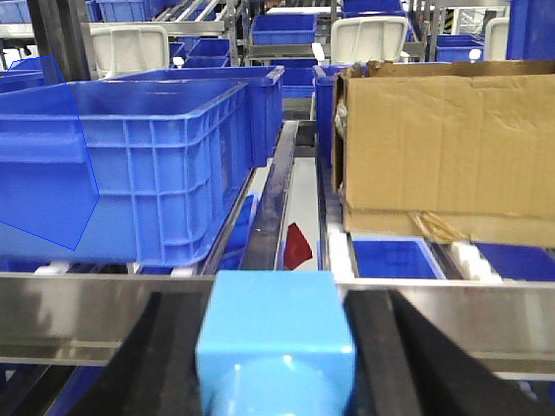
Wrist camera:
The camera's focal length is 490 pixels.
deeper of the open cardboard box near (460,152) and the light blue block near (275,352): the open cardboard box
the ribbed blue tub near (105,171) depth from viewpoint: 49.5 cm
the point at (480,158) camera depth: 53.6 cm
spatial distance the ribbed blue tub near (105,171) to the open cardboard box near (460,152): 37.8 cm
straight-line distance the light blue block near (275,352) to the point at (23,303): 47.5 cm
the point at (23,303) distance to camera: 48.7 cm
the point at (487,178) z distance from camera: 54.4 cm
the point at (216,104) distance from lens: 56.6 cm
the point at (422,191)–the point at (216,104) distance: 25.6 cm
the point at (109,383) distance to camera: 8.5 cm
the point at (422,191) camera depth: 55.5 cm
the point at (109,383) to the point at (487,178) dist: 53.2 cm
